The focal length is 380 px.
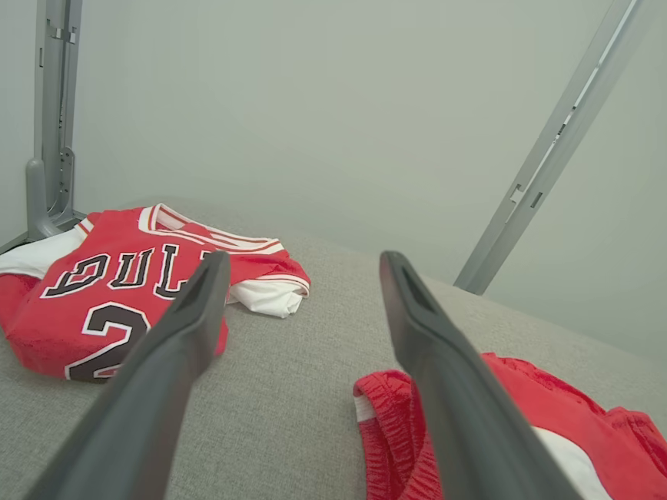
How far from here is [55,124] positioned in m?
0.744

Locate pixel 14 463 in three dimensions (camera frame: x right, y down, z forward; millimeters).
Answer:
(-179, 122, 188)

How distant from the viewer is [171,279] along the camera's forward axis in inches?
11.18

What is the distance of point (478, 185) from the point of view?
81.0 centimetres

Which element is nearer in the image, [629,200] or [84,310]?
[84,310]

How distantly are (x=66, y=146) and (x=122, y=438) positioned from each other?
1.005m

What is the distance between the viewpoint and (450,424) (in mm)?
69

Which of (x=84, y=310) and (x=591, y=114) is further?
(x=591, y=114)

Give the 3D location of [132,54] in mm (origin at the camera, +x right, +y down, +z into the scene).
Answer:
(-427, -419, 739)

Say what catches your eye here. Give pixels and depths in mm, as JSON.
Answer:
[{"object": "shorts", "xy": [399, 439], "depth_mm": 258}, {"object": "jersey", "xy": [107, 302], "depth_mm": 233}]

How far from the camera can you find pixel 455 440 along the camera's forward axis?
0.067m

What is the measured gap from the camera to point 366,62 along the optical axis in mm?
724

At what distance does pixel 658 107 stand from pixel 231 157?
0.835 m

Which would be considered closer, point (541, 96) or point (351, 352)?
point (351, 352)

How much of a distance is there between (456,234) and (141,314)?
0.738m

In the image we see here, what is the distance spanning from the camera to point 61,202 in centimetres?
84.3

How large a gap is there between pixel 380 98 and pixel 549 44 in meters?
0.307

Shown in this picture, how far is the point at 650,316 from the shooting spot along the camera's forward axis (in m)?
0.903
